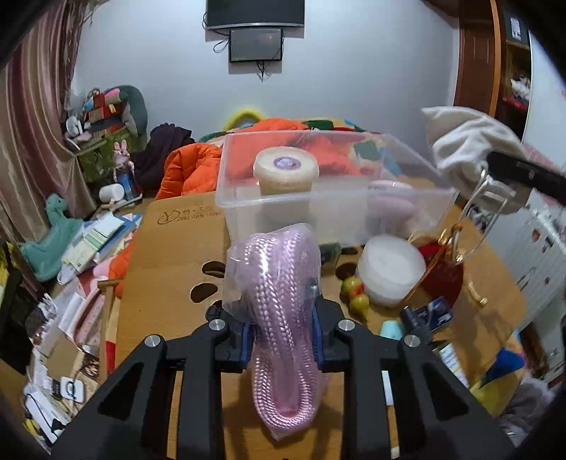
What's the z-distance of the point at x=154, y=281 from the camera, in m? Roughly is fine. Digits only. 0.18
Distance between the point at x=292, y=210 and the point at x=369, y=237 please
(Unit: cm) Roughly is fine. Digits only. 10
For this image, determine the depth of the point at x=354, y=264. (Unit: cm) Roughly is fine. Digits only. 21
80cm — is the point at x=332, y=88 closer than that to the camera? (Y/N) N.
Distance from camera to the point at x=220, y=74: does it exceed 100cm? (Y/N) Y.
